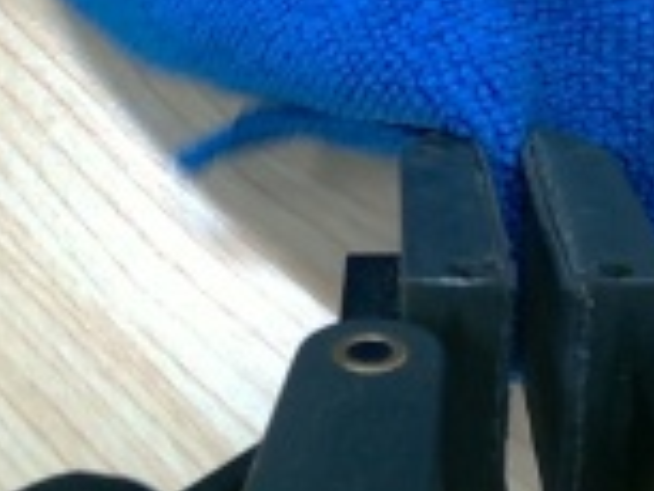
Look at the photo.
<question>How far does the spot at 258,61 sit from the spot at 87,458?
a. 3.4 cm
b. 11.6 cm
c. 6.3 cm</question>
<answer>c. 6.3 cm</answer>
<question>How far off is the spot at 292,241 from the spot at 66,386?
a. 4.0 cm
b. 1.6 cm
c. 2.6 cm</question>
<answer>a. 4.0 cm</answer>
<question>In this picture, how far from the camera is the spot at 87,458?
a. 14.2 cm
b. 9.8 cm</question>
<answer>a. 14.2 cm</answer>
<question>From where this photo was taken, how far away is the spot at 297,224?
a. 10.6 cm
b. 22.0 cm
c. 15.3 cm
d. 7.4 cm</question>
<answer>c. 15.3 cm</answer>
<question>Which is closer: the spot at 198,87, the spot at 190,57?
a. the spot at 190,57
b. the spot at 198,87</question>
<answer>a. the spot at 190,57</answer>
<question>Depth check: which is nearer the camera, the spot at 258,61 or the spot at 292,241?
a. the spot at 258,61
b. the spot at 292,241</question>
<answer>a. the spot at 258,61</answer>
